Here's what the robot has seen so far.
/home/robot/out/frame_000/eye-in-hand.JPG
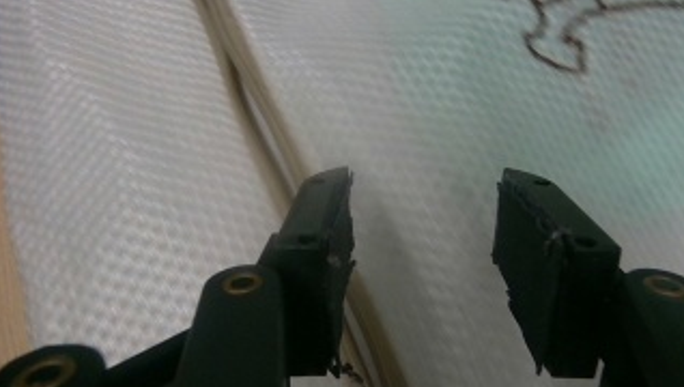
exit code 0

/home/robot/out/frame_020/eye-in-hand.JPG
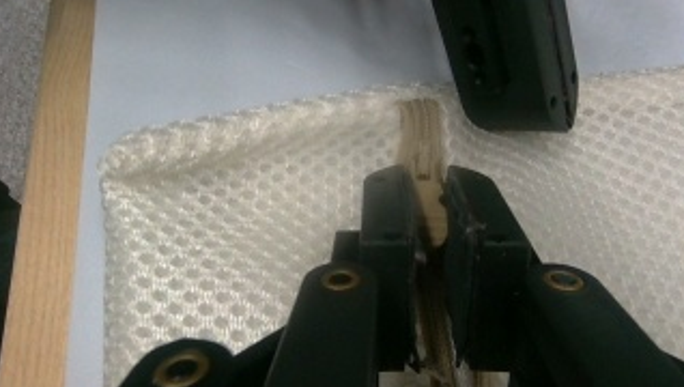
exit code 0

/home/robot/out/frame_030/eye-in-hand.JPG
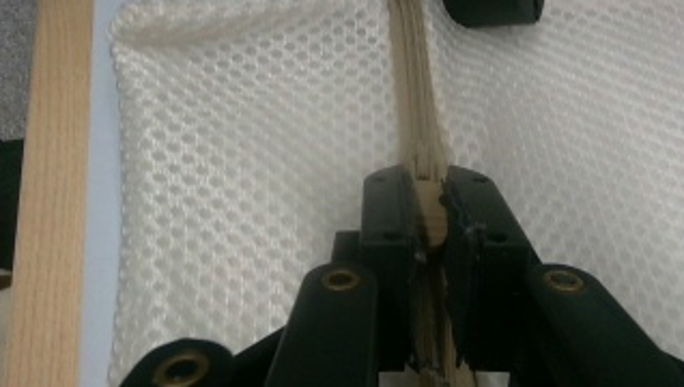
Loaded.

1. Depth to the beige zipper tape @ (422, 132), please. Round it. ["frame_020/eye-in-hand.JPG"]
roughly 4 inches
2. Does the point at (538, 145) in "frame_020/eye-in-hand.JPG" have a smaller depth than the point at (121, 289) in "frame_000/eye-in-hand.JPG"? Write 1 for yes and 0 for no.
1
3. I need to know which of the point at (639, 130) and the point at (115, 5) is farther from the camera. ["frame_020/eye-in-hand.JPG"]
the point at (115, 5)
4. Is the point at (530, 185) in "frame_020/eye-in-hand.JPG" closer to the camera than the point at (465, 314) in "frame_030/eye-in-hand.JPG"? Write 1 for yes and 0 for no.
0
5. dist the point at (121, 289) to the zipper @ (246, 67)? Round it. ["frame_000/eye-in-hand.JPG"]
roughly 3 inches
